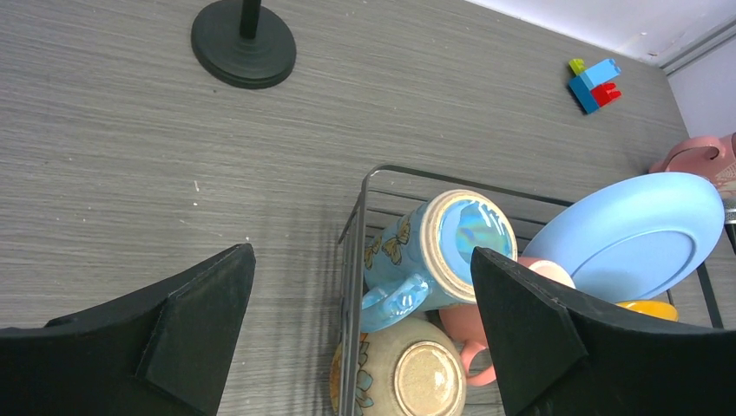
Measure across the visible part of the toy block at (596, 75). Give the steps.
True size ~ 6.1 cm
Opposite edges: (584, 82), (616, 65)
Size in the image = sqrt((616 - 584)**2 + (82 - 65)**2) = 36 px
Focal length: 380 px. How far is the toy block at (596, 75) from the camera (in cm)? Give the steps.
Distance from the camera = focal length * true size / size in the image = 380 * 6.1 / 36 = 64.4 cm
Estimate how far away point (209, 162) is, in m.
0.357
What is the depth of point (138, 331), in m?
0.075
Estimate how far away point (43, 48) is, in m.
0.335
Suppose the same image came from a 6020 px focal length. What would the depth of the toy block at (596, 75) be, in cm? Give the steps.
Distance from the camera = focal length * true size / size in the image = 6020 * 6.1 / 36 = 1020.1 cm
